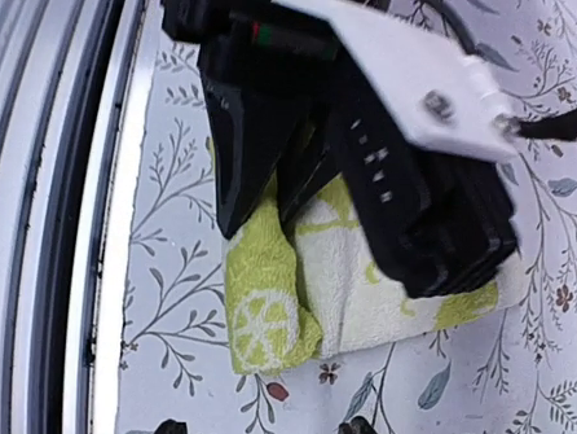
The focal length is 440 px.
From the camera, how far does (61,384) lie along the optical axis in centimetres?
20.7

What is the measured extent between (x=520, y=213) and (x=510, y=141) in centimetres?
15.5

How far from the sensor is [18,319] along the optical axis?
0.638 feet

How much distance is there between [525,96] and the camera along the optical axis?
0.816 feet

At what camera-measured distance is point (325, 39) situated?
126 millimetres

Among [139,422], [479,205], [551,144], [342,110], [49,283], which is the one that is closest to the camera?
[479,205]

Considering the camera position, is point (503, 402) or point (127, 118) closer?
point (503, 402)

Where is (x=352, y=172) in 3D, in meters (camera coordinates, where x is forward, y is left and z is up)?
(0.100, -0.015, 0.010)

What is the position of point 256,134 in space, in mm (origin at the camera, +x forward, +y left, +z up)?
(146, 11, 28)

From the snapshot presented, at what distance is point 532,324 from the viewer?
212 mm

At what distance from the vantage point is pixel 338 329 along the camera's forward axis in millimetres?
194

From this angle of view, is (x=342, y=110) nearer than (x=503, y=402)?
Yes

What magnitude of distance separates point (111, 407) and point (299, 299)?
10.6 cm

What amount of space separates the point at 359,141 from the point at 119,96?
0.205 metres

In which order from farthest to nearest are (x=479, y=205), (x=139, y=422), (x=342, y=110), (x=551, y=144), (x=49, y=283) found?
(x=551, y=144), (x=49, y=283), (x=139, y=422), (x=342, y=110), (x=479, y=205)

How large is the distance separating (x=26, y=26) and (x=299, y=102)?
0.222 metres

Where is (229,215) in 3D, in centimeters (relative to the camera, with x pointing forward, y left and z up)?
(17.9, 2.4, 0.1)

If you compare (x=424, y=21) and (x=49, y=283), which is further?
(x=424, y=21)

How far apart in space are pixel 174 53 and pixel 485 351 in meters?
0.238

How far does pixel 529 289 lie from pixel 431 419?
88 mm

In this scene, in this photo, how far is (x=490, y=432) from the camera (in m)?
0.196

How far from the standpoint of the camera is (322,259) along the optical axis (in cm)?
19.8

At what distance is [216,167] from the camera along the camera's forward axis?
192 millimetres
